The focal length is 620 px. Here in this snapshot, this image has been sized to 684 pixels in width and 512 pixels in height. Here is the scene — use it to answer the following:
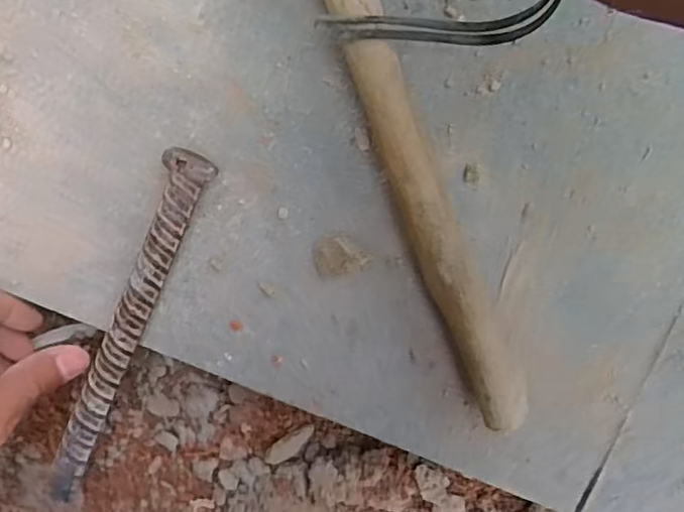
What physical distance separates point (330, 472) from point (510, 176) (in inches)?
8.34

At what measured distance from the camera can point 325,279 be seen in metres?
0.327

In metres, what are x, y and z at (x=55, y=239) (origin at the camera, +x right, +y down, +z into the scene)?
(-0.146, -0.008, 0.315)

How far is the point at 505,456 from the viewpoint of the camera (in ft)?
1.151

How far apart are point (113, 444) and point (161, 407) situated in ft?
0.117

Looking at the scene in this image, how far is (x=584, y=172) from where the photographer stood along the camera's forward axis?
335 mm

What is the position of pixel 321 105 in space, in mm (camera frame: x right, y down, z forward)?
(-11, -77, 317)

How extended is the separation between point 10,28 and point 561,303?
319 millimetres

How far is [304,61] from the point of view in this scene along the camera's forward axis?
0.313m

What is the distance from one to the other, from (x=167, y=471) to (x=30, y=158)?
0.663ft

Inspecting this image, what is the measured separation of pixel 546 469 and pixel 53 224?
30.1cm

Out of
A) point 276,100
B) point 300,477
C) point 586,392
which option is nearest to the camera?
point 276,100

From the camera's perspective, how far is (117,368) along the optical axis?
312mm

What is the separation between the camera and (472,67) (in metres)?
0.323

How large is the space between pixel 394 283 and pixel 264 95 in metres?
0.119

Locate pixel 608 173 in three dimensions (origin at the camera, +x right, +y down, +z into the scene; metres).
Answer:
(0.145, -0.045, 0.336)

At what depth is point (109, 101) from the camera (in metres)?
0.308

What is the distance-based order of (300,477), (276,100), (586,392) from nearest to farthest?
(276,100), (586,392), (300,477)

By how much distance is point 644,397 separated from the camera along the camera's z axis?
1.151 ft

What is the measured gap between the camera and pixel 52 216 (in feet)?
1.028

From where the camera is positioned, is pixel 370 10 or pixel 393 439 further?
pixel 393 439

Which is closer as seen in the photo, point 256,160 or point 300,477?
point 256,160

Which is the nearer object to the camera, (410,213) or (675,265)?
(410,213)
